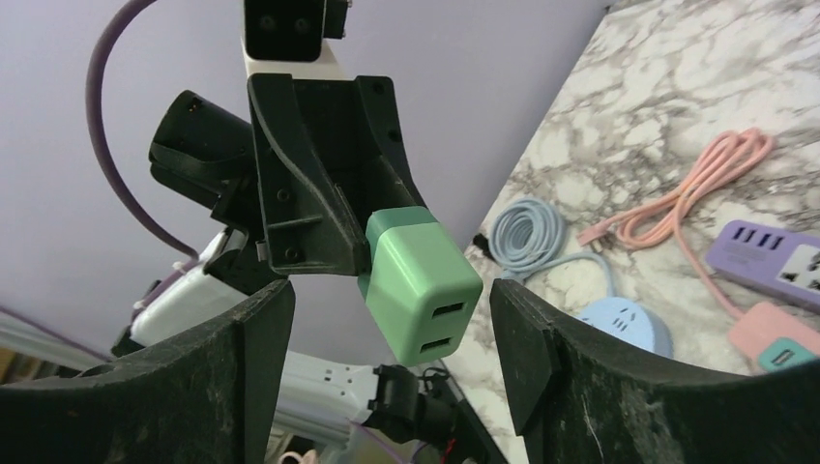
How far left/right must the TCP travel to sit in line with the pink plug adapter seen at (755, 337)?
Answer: Right 0.276 m.
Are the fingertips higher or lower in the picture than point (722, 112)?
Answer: Lower.
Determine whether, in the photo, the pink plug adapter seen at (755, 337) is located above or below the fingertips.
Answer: Below.
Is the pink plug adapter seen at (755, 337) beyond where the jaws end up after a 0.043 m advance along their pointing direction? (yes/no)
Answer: Yes.
